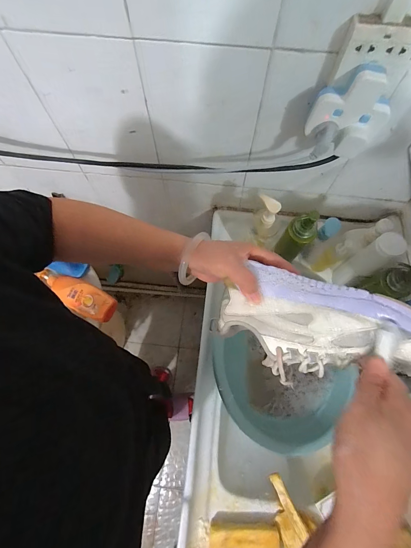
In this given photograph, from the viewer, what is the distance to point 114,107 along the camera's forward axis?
0.502 m

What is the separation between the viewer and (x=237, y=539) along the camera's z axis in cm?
49.8

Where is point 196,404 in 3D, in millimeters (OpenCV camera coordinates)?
(-20, 288, 594)

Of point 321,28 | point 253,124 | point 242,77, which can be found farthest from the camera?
point 253,124

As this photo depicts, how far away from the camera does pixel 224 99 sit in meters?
0.463

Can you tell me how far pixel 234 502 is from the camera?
552 millimetres

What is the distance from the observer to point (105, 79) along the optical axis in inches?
17.90

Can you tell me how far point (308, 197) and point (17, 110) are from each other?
66.2 centimetres

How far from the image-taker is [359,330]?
270mm

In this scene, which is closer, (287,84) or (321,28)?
(321,28)

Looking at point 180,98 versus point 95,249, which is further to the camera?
point 180,98

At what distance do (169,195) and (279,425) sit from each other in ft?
2.035

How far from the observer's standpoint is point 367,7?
330 mm

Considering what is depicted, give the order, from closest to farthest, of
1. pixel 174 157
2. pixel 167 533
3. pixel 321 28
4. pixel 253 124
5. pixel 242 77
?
1. pixel 321 28
2. pixel 242 77
3. pixel 253 124
4. pixel 174 157
5. pixel 167 533

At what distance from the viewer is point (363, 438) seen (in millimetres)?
202

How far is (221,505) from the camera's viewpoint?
0.544 meters

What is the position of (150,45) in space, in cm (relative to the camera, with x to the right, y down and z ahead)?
(-8.1, -33.6, 39.6)

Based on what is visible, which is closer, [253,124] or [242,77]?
[242,77]

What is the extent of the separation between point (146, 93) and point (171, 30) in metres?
0.107

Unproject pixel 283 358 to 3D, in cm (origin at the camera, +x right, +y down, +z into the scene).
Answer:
(8.4, 9.2, 29.3)

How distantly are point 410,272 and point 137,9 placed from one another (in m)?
0.594

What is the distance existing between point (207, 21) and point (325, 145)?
0.799 ft

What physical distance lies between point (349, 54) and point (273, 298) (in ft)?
1.123
